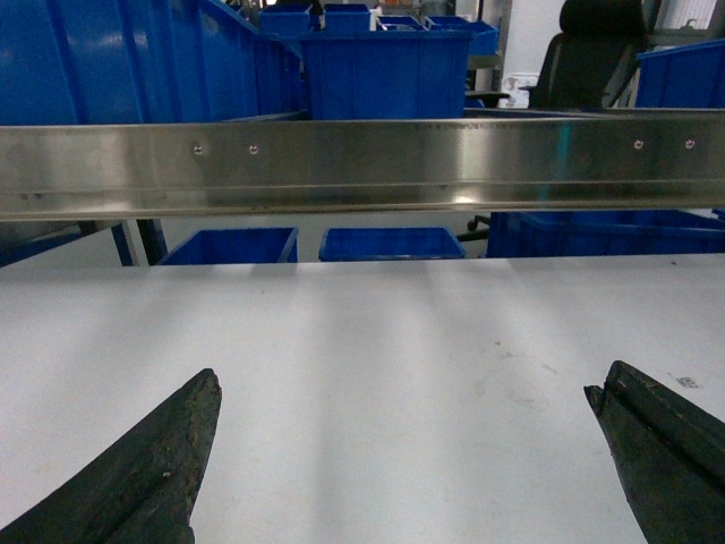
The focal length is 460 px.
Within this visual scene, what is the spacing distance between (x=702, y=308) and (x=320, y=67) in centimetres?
76.6

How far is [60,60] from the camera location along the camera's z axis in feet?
1.45

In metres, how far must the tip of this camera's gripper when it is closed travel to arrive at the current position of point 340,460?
0.25

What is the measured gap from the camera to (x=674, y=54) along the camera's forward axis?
1112mm

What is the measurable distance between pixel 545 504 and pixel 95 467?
0.972 feet

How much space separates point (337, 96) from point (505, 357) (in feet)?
2.29

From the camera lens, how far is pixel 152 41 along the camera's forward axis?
444mm

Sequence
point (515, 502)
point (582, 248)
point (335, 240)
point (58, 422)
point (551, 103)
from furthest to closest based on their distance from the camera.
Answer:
point (551, 103), point (335, 240), point (582, 248), point (58, 422), point (515, 502)

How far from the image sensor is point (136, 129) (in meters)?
0.46

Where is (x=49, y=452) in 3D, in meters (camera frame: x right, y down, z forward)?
(-0.239, 0.123, 0.334)

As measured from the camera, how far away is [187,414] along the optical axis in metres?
0.08

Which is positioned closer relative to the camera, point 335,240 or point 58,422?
point 58,422

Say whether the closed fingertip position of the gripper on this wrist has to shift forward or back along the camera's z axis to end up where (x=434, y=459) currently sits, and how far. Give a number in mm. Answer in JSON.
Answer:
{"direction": "forward", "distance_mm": 227}

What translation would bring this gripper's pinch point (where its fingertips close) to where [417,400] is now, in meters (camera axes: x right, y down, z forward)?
(0.026, 0.073, 0.278)

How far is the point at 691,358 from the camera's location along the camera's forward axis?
42.4 cm

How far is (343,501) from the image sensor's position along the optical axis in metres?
0.30

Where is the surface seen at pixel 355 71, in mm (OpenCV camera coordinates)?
(-40, -423, 906)

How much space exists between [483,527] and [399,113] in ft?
2.71

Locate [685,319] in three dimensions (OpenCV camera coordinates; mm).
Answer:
(327, 36, 481)

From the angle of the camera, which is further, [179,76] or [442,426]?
[179,76]

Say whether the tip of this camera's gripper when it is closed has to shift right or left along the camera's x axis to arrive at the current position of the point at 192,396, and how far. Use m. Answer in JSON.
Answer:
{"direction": "left", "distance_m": 0.043}

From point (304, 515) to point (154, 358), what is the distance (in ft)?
0.74

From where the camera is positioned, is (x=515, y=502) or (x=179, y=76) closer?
(x=515, y=502)

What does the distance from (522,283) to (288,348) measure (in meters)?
0.28

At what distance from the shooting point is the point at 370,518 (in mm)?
288

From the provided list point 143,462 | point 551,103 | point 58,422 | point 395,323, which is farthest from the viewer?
point 551,103

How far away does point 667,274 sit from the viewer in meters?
0.56
